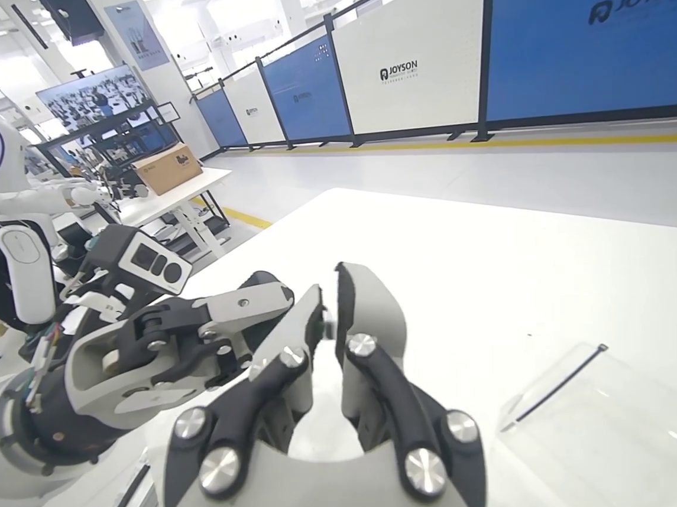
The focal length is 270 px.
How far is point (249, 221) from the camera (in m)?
2.353
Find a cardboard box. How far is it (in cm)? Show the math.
Location: (164, 171)
Edges: (143, 180), (193, 155)
Size in pixels = sqrt((193 - 143)**2 + (180 - 155)**2) = 56 px
Actual size ~ 29.5 cm
Distance = focal length * actual size / size in pixels = 270 * 29.5 / 56 = 142.2 cm
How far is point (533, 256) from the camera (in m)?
0.336
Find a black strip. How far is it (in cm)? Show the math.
Location: (579, 368)
Edges: (516, 421), (605, 345)
Size in pixels = sqrt((605 - 516)**2 + (421 - 345)**2) = 117 px
Actual size ~ 10.0 cm
Distance = focal length * actual size / size in pixels = 270 * 10.0 / 117 = 23.1 cm
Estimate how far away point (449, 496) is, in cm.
5.5
